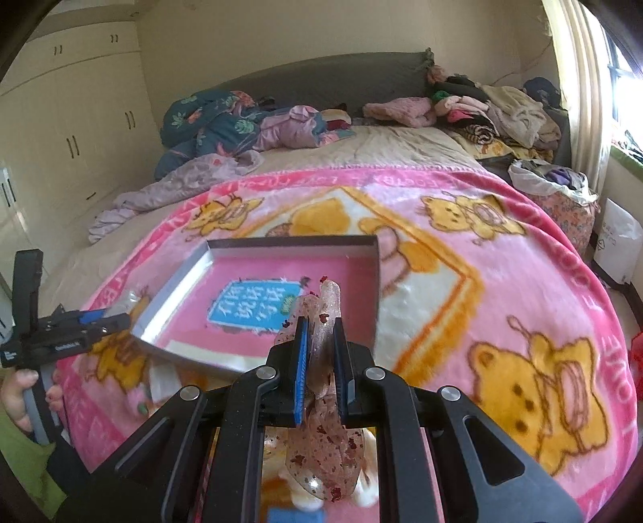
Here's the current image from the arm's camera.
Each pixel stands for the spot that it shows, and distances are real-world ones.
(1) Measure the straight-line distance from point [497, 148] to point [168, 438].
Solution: 168.2 cm
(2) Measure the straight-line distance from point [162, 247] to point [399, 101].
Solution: 158.9 cm
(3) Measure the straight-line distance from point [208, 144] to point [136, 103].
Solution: 191.9 cm
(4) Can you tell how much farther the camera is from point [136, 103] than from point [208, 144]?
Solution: 59.7 cm
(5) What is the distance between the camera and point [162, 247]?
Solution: 51.4 cm
